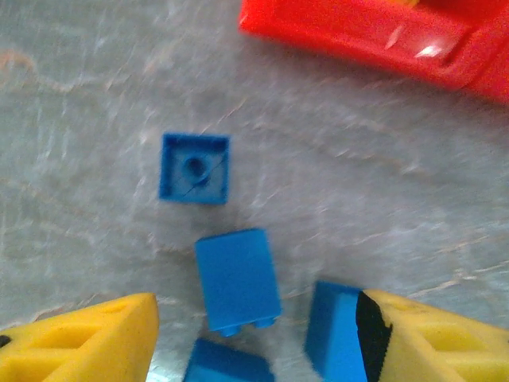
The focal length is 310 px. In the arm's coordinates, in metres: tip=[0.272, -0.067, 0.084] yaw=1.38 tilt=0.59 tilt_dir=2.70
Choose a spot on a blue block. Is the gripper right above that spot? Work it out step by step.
Blue block: at (237, 278)
Spot straight below the gripper: (240, 284)
Error right in the image ≈ -0.001 m
Error up in the image ≈ 0.002 m
Image right, in the arm's axes = (cos(yaw), sin(yaw)) = (cos(1.38), sin(1.38)) = (0.190, 0.982)
Image up, in the arm's axes = (-sin(yaw), cos(yaw)) = (-0.982, 0.190)
Move = error right × image right + error up × image up = -0.001 × (0.190, 0.982) + 0.002 × (-0.982, 0.190) = (-0.002, -0.001) m
Target = tip + move = (0.272, -0.067) + (-0.002, -0.001) = (0.270, -0.068) m
Distance to move = √((-0.002)² + (-0.001)²) = 0.002 m
Lined up (within 0.02 m)? 0.002 < 0.02, so yes
